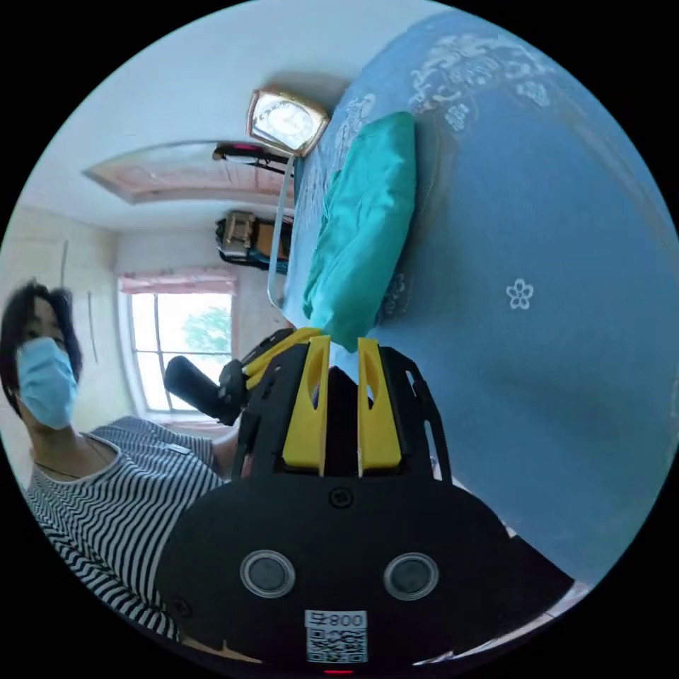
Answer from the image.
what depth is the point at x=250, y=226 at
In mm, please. 2530
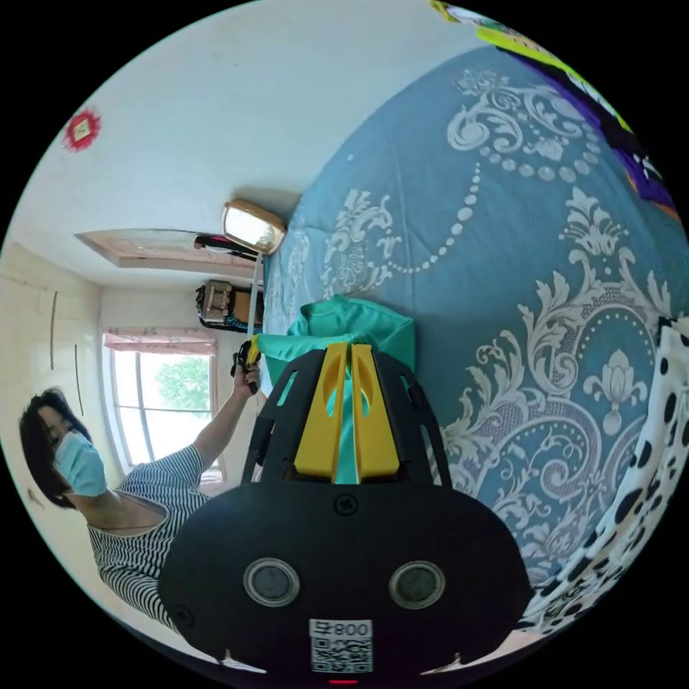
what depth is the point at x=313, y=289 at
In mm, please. 744
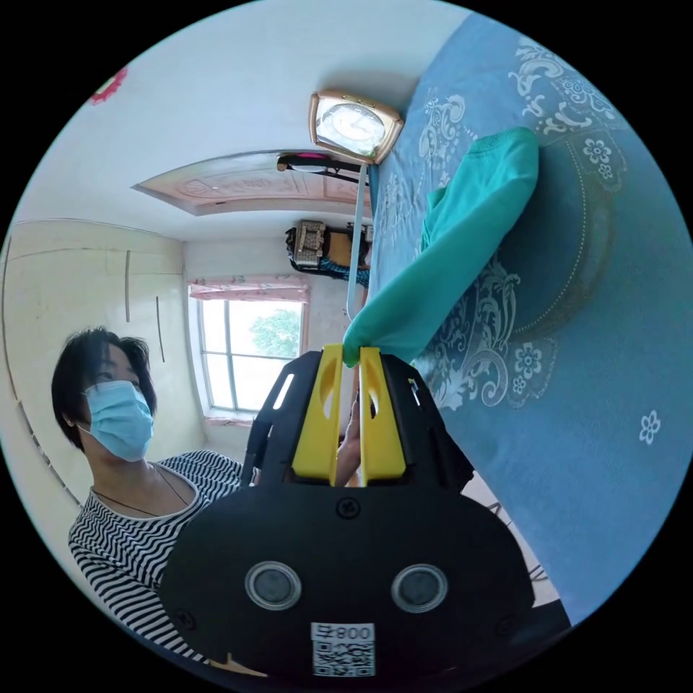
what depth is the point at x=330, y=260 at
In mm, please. 3010
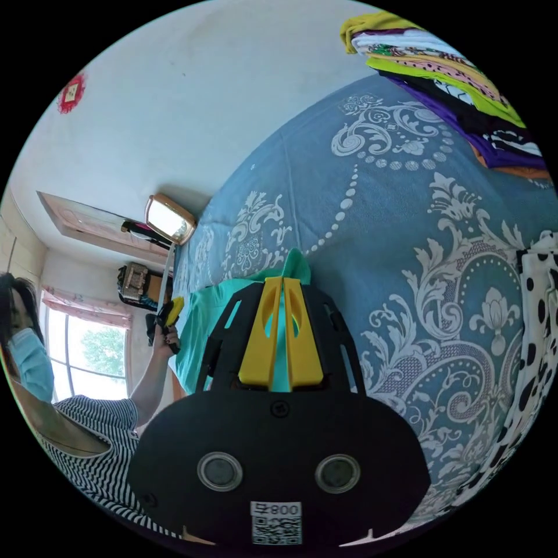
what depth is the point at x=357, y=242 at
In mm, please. 252
